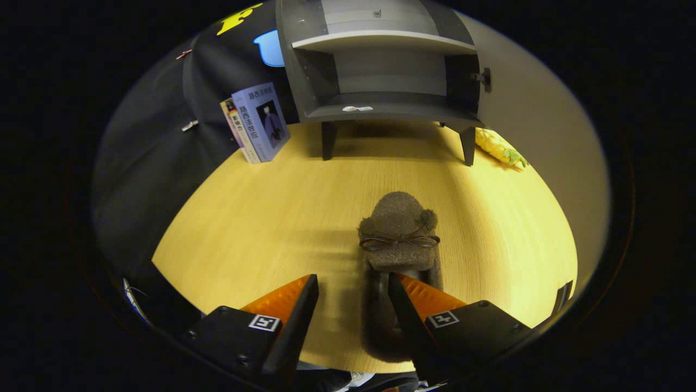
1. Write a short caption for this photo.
Gripper reaching toward a fuzzy brown shoe
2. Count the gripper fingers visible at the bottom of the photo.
There are two gripper fingers visible.
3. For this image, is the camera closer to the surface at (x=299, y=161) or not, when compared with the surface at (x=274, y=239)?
Nope
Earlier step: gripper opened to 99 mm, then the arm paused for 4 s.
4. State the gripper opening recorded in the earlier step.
The gripper was opened to 99 mm.
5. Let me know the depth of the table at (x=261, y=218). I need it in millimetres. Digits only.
311
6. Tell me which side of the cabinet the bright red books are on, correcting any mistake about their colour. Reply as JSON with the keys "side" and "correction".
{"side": "left", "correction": "The books are not bright red; the front one has a bluish-purple cover."}
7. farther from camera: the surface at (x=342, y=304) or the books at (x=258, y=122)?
books at (x=258, y=122)
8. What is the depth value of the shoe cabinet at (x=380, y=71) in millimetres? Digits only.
405
